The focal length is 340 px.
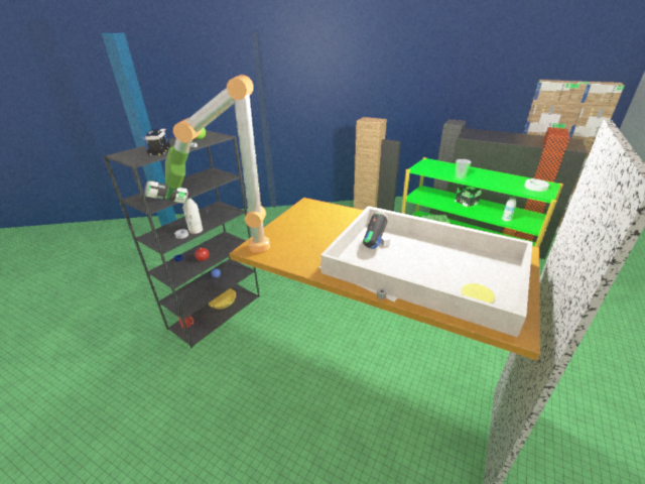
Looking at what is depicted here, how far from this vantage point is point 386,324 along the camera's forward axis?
82.87 inches

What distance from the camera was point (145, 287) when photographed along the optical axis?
2445mm

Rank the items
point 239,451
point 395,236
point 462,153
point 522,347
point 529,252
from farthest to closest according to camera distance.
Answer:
point 462,153 → point 239,451 → point 395,236 → point 529,252 → point 522,347

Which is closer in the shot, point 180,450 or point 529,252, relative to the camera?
point 529,252

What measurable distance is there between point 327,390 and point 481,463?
0.727m

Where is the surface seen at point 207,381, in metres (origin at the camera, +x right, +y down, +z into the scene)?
(-0.602, 0.728, 1.785)

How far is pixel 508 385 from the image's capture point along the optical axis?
1.385 m

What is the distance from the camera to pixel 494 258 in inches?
47.68

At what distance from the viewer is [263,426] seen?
5.184 feet

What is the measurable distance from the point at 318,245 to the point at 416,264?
1.207 ft

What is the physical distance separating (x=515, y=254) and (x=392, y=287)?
1.641ft

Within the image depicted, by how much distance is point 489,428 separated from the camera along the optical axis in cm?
155.3

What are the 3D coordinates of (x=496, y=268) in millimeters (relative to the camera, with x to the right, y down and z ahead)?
(590, 91, 1161)

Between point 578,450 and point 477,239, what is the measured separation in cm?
107.2

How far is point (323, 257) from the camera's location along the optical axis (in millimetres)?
1124

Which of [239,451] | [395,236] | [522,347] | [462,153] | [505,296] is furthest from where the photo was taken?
[462,153]

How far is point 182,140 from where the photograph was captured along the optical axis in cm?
104.3

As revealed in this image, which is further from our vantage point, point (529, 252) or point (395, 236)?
point (395, 236)

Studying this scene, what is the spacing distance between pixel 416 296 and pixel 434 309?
61mm

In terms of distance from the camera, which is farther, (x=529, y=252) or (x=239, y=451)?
(x=239, y=451)

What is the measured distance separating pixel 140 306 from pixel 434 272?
1983 millimetres

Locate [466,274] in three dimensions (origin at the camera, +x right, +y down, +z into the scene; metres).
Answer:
(0.477, 0.109, 1.136)

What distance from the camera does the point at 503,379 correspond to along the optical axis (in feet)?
5.044
